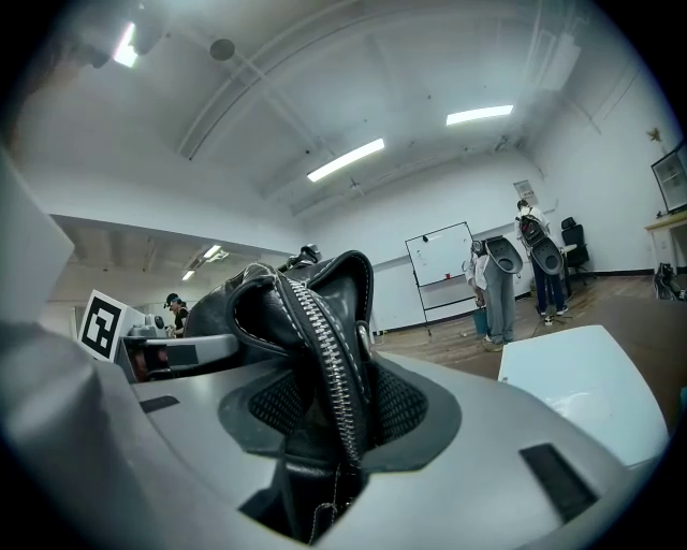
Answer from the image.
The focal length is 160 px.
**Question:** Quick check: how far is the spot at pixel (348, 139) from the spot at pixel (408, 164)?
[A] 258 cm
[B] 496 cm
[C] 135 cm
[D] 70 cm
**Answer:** [C] 135 cm

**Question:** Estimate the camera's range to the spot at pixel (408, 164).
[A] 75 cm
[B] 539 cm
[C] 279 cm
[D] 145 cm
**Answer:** [C] 279 cm

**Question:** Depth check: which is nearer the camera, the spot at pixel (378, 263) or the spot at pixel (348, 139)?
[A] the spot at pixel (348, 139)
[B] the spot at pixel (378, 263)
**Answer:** [A] the spot at pixel (348, 139)

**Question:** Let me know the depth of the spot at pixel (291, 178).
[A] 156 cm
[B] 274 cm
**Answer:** [B] 274 cm

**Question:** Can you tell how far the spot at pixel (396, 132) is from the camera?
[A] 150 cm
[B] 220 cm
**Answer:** [B] 220 cm

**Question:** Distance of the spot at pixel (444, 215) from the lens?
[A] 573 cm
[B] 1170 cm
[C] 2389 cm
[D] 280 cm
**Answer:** [D] 280 cm

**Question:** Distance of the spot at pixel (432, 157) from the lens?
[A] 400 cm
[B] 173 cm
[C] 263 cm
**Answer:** [C] 263 cm

